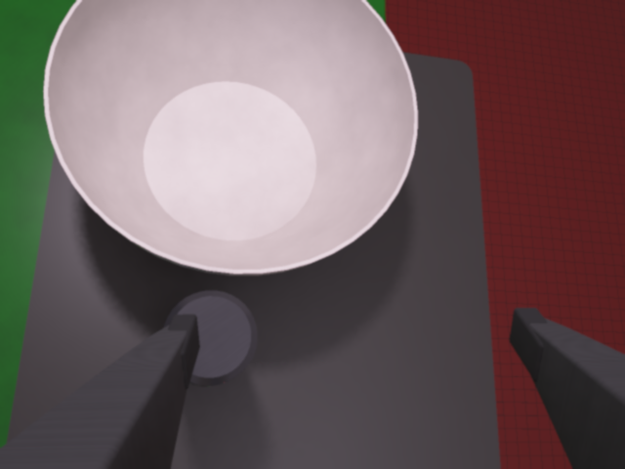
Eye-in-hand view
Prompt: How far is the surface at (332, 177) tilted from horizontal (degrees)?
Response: 57 degrees.

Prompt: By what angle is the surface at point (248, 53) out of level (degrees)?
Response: 58 degrees.

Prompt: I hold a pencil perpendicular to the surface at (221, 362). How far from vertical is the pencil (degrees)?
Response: 0 degrees.

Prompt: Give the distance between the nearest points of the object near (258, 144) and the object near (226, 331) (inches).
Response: 0.6 in.

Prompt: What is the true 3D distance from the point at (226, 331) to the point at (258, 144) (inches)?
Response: 8.8 in.

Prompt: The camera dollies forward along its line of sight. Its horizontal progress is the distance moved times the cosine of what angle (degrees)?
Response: 70 degrees.

